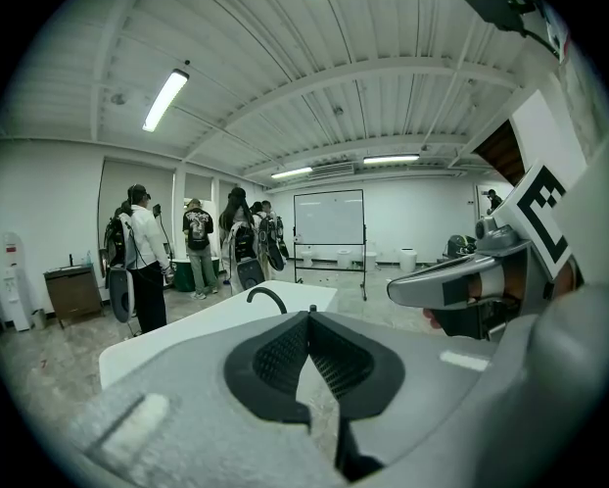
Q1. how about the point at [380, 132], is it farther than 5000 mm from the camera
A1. No

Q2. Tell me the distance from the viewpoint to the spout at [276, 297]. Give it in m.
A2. It's roughly 0.512 m from the lens.

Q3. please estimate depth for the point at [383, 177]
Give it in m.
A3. 3.513 m, roughly.

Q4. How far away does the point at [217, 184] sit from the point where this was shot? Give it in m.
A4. I'd estimate 3.259 m.

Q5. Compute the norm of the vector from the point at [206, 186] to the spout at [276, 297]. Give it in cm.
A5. Around 372.7 cm, point to point.

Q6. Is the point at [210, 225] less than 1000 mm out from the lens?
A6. No

